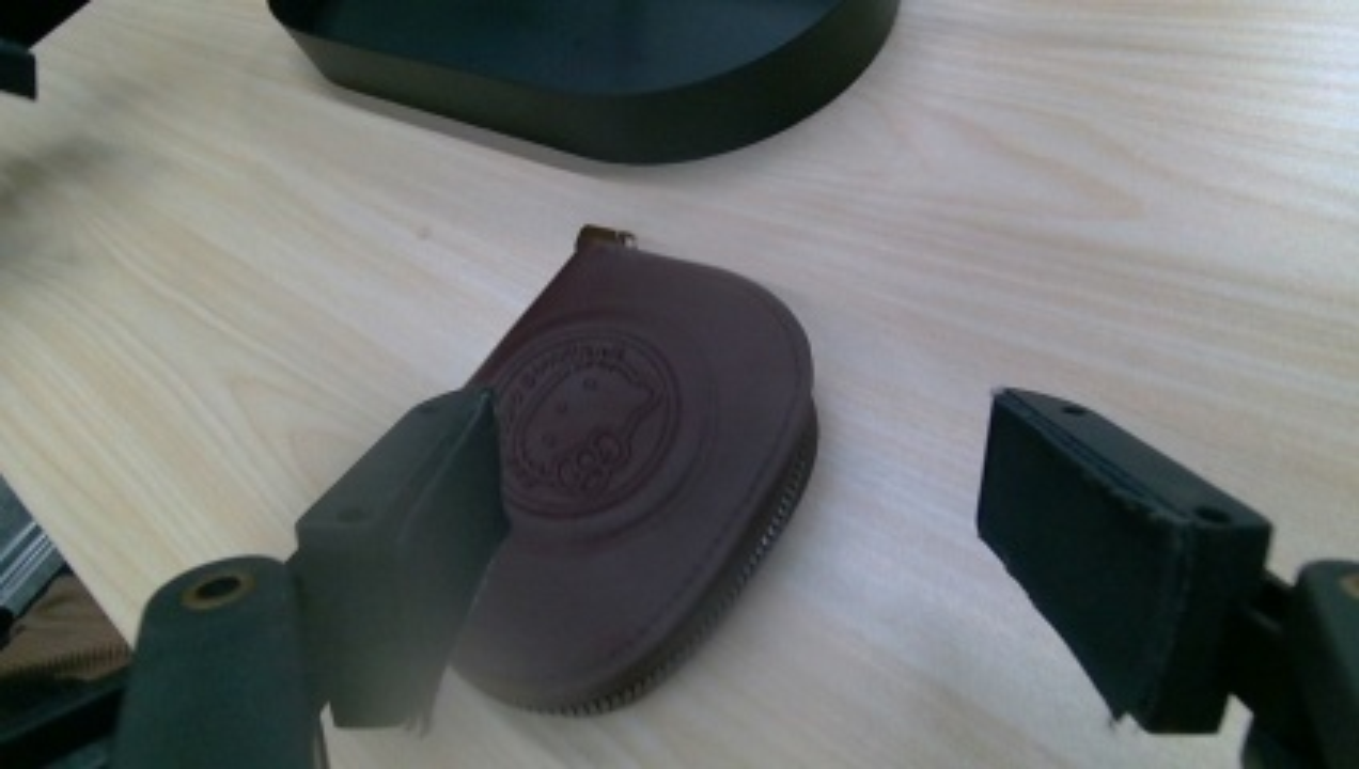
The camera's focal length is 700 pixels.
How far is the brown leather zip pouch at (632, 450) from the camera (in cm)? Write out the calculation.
True span ≈ 10.7 cm
Endpoints: (543, 710), (695, 267)
Apparent span = √((695 − 543)² + (710 − 267)²) = 468 px
Depth = focal length × true span ÷ apparent span = 700 × 10.7 ÷ 468 = 16.0 cm
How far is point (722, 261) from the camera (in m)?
0.210
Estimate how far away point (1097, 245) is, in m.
0.181
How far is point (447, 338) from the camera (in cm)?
22.2
